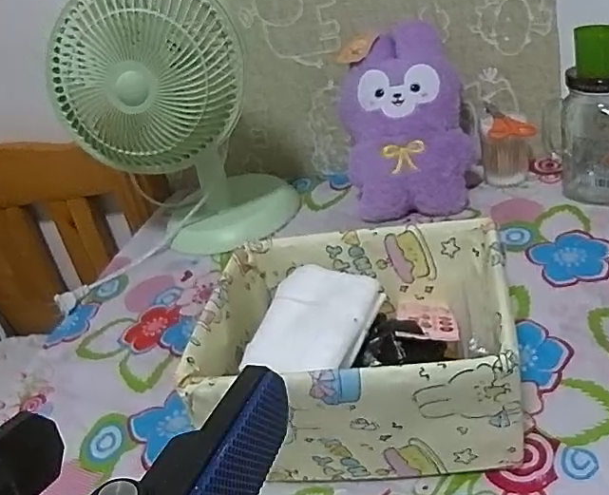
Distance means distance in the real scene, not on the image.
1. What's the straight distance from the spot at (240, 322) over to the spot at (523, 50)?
18.2in
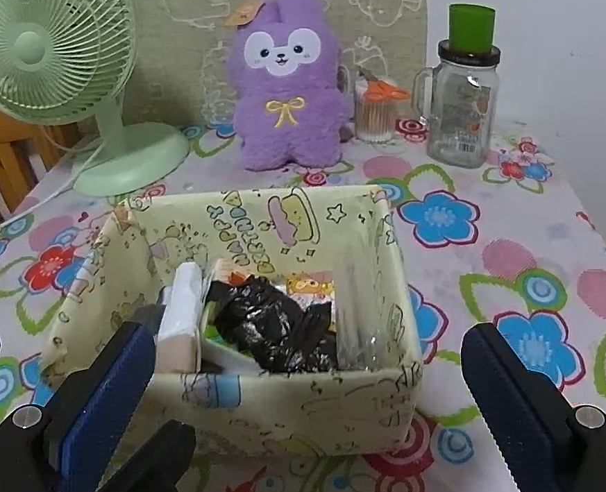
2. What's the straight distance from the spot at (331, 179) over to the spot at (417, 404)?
11.1in
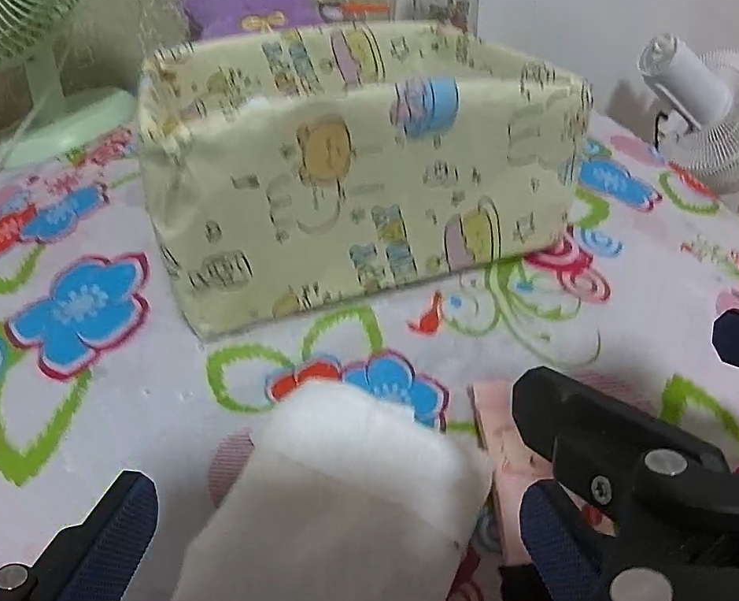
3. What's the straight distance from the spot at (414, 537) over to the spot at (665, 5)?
39.1in
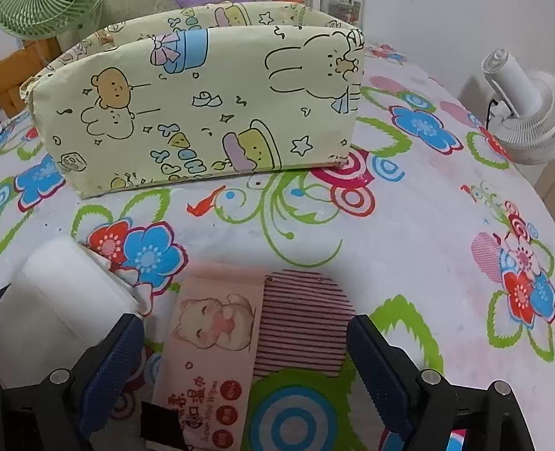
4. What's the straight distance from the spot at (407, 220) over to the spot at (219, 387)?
5.6in
